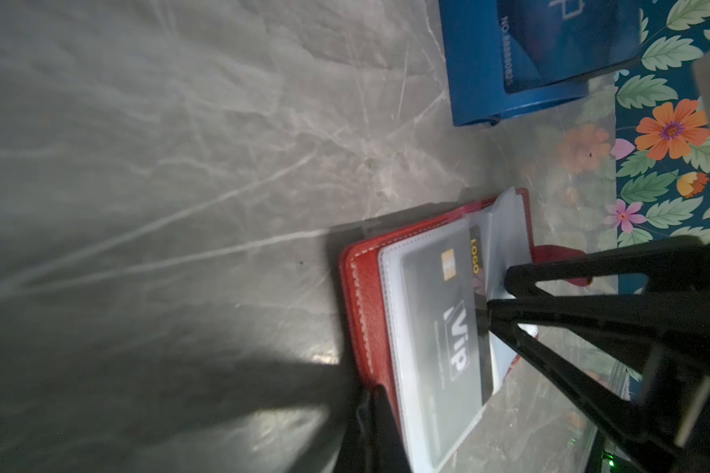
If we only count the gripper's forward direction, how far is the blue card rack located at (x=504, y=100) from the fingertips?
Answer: 0.074 m
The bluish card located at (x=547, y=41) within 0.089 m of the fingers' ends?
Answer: No
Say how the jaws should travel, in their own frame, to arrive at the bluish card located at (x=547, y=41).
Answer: 0.073 m right, 0.108 m up and 0.079 m forward
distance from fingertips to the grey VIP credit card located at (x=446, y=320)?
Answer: 0.041 m
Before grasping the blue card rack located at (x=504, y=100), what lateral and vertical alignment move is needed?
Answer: 0.057 m right and 0.087 m up
